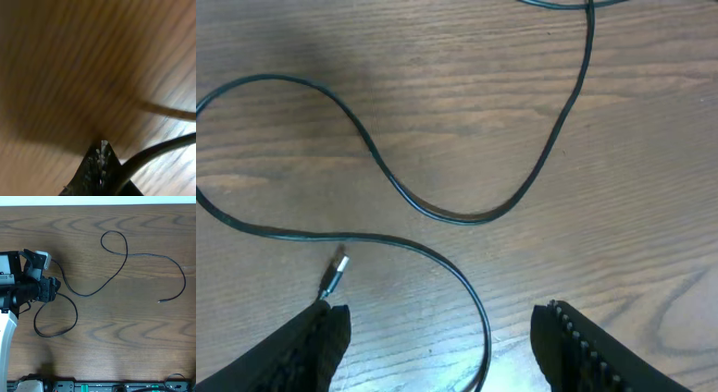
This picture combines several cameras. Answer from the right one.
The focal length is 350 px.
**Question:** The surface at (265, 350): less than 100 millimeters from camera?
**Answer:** yes

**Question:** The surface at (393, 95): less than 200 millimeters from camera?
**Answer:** no

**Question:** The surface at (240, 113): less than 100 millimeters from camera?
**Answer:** no

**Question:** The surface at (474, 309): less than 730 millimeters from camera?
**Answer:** yes

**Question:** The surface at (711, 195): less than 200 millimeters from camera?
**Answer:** no

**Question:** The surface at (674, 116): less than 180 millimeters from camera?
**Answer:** no

